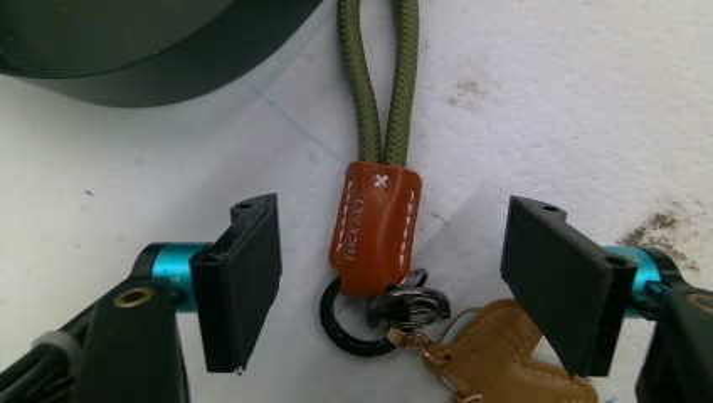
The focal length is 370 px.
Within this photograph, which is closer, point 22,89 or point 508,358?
point 508,358

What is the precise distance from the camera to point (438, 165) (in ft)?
0.377

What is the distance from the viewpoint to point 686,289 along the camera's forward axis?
0.199 feet

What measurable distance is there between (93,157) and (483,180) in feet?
0.431

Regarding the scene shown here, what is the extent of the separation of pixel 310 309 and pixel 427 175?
57 millimetres

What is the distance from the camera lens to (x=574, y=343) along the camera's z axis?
66mm

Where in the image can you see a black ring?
(348, 316)

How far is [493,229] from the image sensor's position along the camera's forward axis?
0.112 m

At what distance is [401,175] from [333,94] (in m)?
0.037

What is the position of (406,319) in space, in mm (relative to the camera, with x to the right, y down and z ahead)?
(15, 35, 106)

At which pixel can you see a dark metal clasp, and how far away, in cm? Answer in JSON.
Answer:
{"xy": [411, 304], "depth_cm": 10.6}

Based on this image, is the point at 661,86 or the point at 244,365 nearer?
the point at 244,365

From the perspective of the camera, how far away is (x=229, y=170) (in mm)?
120

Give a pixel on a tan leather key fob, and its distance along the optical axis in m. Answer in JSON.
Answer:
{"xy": [496, 353], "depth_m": 0.104}

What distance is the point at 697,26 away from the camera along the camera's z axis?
0.360ft

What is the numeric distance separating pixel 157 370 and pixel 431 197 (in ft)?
0.284

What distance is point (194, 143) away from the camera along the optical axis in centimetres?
12.2

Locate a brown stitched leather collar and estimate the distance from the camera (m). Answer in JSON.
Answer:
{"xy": [375, 215], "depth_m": 0.103}

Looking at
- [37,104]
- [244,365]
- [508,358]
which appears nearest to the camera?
[244,365]

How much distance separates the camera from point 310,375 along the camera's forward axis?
4.49 inches

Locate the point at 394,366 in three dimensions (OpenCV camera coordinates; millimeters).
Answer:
(12, 51, 112)
